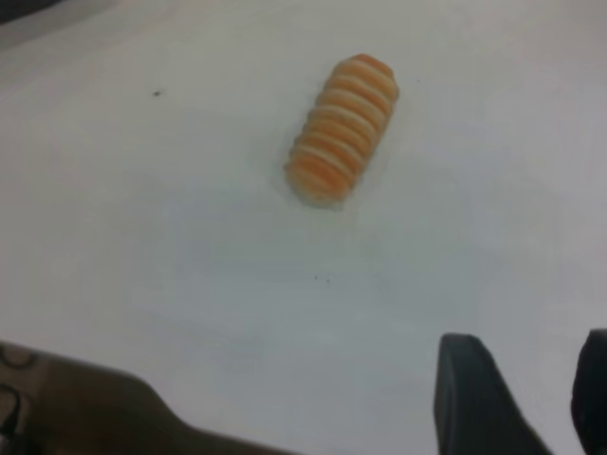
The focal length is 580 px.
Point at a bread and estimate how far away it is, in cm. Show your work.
Pixel: (342, 129)
Endpoints: (308, 113), (376, 148)
Size in the image = sqrt((376 - 308)^2 + (148 - 113)^2) = 76 px
True size: about 6.3 cm
Distance from the camera = focal length * true size / size in the image = 580 * 6.3 / 76 = 48.1 cm
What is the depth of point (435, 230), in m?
0.472
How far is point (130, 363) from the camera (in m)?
0.417
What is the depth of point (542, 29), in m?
0.569
